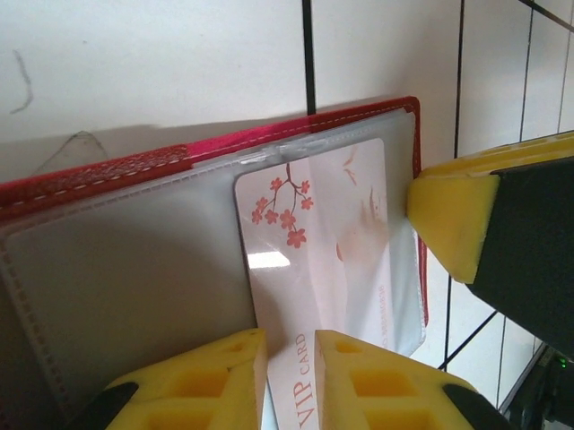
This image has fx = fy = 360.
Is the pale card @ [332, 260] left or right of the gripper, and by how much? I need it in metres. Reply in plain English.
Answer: Lining my fingers up with the pale card @ [332, 260] takes a sideways move of 0.013 metres to the right.
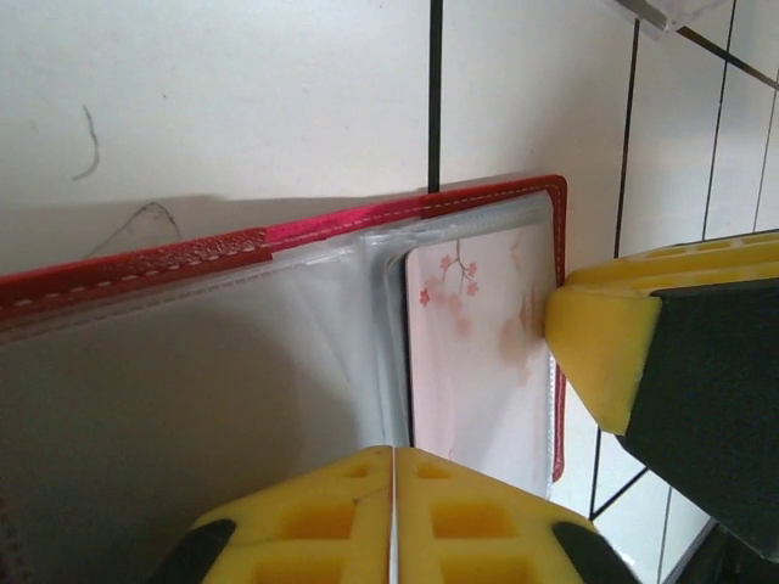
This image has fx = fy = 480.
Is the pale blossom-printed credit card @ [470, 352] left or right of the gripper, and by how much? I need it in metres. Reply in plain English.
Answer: Lining my fingers up with the pale blossom-printed credit card @ [470, 352] takes a sideways move of 0.019 metres to the right.
